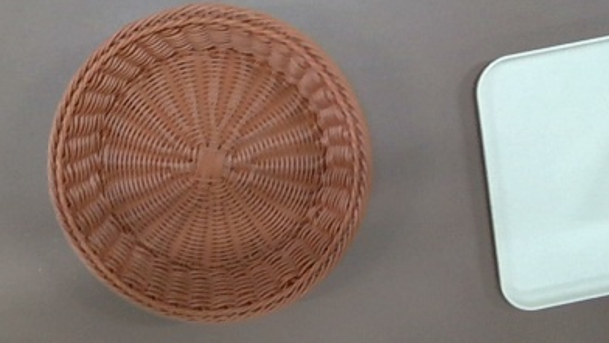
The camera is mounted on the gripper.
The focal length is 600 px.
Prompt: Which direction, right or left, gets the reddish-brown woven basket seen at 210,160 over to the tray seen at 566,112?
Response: Right

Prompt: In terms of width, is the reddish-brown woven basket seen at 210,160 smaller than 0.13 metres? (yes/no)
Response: No

